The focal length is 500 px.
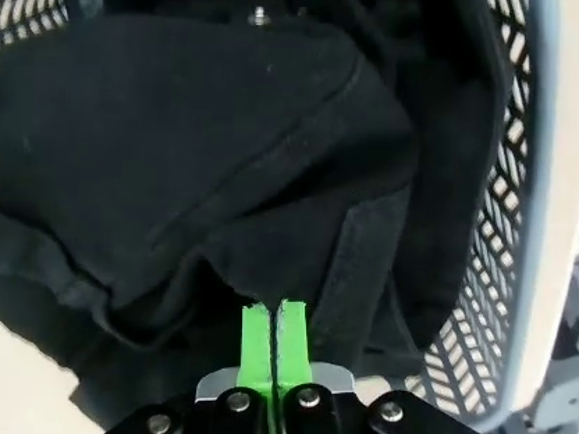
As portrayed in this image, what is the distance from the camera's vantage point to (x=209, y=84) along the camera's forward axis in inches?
5.23

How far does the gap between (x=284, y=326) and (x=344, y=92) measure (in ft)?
0.213

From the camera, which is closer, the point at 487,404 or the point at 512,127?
the point at 512,127

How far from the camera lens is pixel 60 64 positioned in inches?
5.14

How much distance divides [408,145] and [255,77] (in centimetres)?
5.7

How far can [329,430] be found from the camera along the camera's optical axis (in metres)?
0.091

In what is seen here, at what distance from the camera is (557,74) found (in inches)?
6.31

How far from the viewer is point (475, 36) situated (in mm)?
160

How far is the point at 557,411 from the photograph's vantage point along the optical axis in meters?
1.411

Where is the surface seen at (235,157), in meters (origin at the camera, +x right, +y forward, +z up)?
(-0.015, 0.140, 0.016)

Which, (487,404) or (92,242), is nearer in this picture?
(92,242)

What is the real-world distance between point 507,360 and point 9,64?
268mm

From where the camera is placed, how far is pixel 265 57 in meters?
0.131

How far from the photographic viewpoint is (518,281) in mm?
221

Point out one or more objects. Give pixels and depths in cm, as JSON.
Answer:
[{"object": "black bottoms", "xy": [177, 156], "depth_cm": 13.9}]

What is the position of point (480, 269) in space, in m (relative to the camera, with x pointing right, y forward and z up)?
(0.109, 0.275, -0.030)

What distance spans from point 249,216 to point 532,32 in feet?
0.384

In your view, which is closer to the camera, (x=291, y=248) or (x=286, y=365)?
(x=286, y=365)
